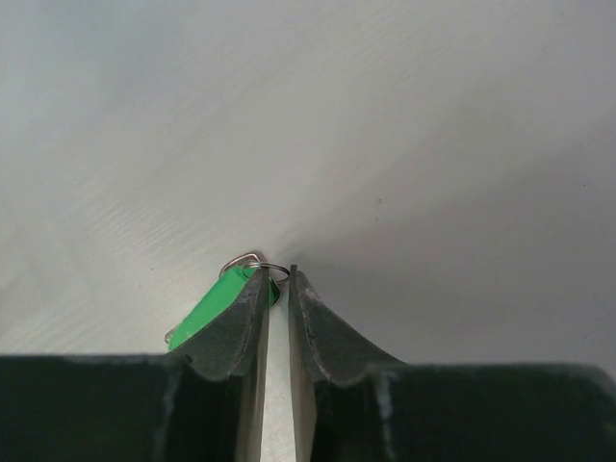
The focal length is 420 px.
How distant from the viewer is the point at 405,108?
6.12 inches

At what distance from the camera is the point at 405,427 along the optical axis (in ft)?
0.10

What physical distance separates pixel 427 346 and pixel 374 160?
6.9cm

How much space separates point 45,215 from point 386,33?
6.80 inches

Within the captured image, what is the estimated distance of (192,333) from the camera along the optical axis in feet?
0.52

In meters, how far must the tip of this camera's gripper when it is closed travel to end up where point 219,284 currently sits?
0.03

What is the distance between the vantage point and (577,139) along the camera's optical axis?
141 millimetres

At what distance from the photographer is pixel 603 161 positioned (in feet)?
0.46

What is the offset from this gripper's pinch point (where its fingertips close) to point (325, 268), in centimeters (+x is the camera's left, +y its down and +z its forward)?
(-1.7, -0.3, 0.7)

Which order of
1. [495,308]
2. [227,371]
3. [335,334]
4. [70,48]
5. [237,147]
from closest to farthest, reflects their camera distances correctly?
[227,371] < [335,334] < [495,308] < [237,147] < [70,48]

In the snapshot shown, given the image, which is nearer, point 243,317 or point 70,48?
point 243,317

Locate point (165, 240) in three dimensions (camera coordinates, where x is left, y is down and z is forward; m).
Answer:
(0.061, 0.004, 0.174)

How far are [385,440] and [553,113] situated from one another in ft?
0.48

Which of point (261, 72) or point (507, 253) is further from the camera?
point (261, 72)

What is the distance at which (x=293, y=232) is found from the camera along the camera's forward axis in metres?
0.16

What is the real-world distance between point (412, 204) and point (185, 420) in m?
0.13

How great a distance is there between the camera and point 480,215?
0.15 meters

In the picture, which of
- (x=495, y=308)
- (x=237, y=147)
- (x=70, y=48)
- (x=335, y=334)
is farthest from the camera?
(x=70, y=48)

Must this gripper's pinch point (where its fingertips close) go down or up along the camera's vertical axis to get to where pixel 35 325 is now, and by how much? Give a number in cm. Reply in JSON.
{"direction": "down", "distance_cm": 2.8}

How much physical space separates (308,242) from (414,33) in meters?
0.09

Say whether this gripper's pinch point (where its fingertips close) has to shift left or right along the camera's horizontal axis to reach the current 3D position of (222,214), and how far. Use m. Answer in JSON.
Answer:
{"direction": "left", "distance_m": 0.024}

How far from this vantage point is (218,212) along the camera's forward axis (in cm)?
16.9

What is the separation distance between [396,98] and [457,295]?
75 millimetres

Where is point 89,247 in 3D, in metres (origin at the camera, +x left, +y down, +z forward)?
(0.100, 0.008, 0.183)

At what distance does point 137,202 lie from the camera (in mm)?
179

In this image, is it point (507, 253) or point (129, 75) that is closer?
point (507, 253)

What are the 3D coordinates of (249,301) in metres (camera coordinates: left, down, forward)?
(0.015, 0.018, 0.107)
